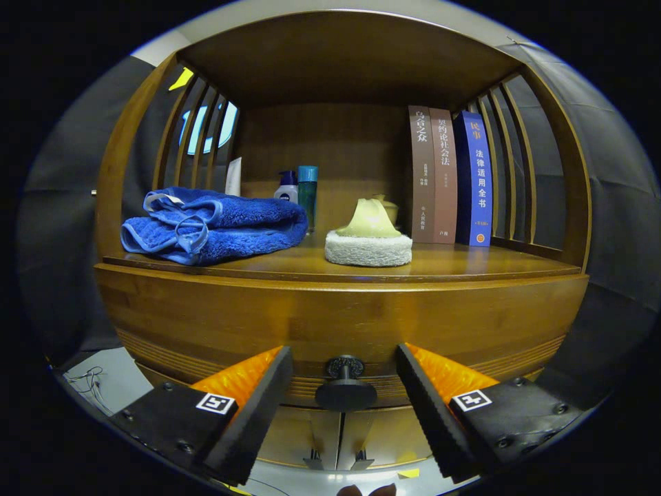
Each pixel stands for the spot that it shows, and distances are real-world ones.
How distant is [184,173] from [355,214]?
307 mm

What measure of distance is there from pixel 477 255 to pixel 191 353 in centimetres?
29.7

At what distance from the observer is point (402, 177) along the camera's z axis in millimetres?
462

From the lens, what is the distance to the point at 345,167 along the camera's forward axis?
1.538 ft

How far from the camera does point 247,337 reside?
0.436ft

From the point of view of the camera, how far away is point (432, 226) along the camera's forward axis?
315 millimetres

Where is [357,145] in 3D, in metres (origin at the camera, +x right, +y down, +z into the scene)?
(0.058, -0.267, 0.458)

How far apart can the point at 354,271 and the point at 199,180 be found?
0.36 meters

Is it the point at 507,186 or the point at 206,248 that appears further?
the point at 507,186

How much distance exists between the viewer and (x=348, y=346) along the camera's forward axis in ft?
0.42

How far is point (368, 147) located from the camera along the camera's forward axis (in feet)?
1.50

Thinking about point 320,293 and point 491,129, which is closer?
point 320,293

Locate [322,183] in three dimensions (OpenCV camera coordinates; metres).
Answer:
(-0.019, -0.162, 0.478)

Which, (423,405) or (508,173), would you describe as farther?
(508,173)

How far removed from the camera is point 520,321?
0.399ft

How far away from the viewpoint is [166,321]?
0.14 meters

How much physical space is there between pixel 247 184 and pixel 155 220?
1.091 ft
